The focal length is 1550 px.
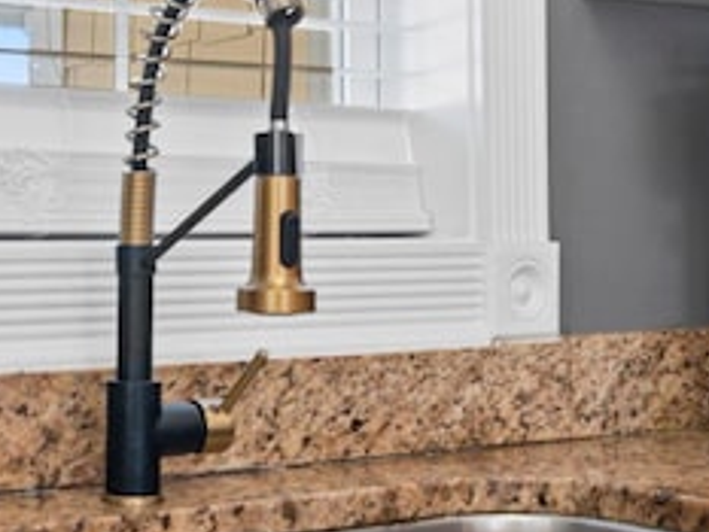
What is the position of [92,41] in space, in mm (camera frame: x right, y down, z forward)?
(-284, -245, 1664)

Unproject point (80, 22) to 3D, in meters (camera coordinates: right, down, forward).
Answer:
(-0.30, -0.26, 1.65)

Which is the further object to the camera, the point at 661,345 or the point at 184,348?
the point at 661,345

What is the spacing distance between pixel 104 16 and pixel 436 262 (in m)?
0.45

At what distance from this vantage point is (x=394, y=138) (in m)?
1.85

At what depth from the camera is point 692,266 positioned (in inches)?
79.1

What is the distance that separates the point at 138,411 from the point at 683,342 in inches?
33.2

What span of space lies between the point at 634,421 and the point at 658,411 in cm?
4

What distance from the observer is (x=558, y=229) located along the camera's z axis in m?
1.88

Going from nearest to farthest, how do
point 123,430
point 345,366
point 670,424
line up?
1. point 123,430
2. point 345,366
3. point 670,424

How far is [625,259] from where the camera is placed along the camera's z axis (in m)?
1.94

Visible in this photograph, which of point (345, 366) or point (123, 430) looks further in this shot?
point (345, 366)

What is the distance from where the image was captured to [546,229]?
1845 mm

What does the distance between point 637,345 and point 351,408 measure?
1.43 feet

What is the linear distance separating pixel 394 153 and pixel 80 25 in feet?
1.34

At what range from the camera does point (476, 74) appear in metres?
1.80

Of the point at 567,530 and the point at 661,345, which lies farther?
the point at 661,345

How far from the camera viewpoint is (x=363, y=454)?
1.66 meters

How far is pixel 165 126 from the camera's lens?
5.48 feet

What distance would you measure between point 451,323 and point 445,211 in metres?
0.14

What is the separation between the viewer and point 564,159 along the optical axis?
1894 mm

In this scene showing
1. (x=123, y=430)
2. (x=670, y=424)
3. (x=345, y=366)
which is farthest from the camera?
(x=670, y=424)

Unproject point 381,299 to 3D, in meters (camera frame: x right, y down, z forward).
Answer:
(0.03, 0.04, 1.69)
